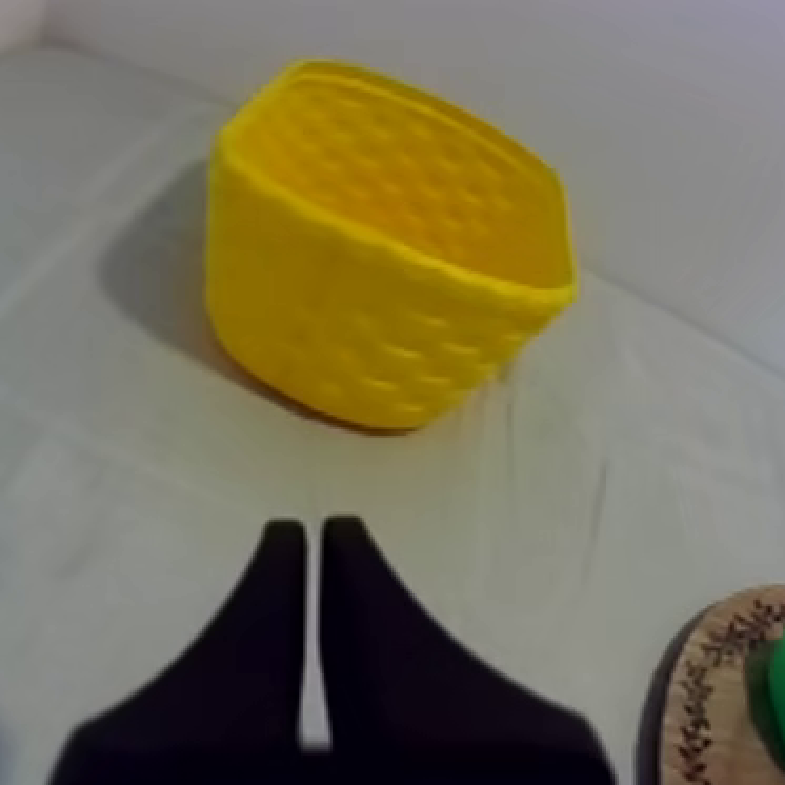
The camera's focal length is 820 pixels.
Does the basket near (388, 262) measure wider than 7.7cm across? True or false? True.
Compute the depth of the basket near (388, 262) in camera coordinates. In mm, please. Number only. 358
